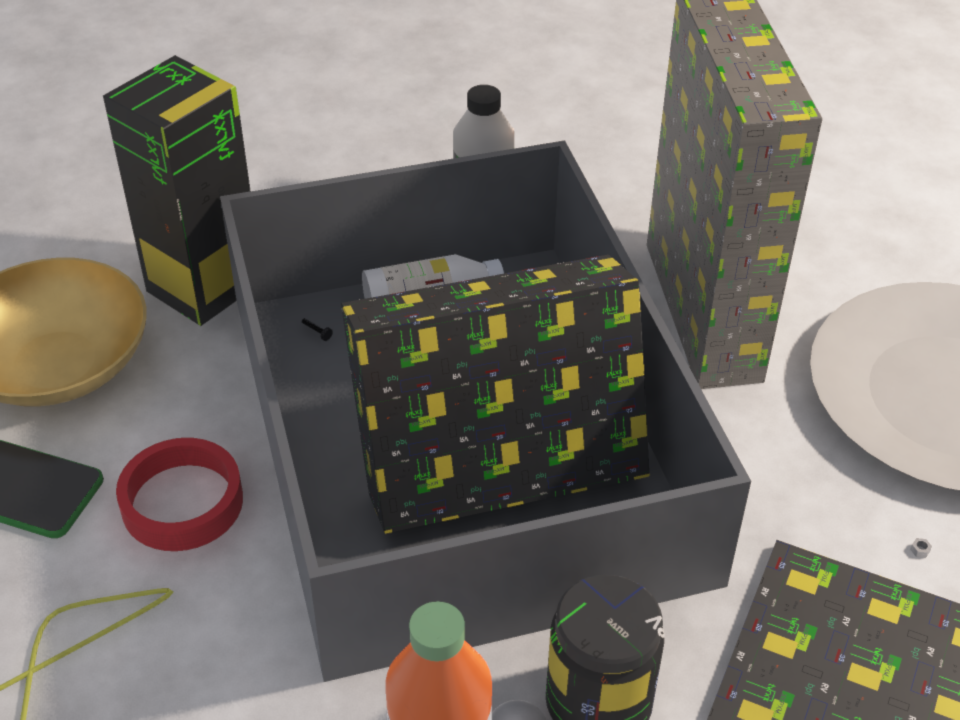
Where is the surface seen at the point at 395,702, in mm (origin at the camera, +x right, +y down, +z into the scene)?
(-48, 194, 773)

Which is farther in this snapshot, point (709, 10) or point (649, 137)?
point (649, 137)

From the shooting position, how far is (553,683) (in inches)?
35.00

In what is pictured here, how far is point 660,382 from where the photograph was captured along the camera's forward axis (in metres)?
1.04

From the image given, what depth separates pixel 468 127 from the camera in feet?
3.98

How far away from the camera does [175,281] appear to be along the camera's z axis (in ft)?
3.86

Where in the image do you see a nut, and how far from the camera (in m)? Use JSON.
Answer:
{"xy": [922, 544], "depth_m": 1.026}

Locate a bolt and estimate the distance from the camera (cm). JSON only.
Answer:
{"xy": [323, 332], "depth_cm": 116.9}

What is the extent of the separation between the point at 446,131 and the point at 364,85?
0.399ft

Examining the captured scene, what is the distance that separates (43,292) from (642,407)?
539mm

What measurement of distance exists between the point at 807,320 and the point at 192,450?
21.30 inches

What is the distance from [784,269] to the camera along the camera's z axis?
3.473 feet

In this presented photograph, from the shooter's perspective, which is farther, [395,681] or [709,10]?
[709,10]

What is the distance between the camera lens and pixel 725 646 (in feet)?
3.17

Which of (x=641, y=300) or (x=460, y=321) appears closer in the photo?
(x=460, y=321)

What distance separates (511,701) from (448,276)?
40.4 cm

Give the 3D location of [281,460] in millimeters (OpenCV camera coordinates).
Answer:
(-135, 69, 933)

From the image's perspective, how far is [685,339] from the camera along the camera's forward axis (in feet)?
3.83

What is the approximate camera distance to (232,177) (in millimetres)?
1135
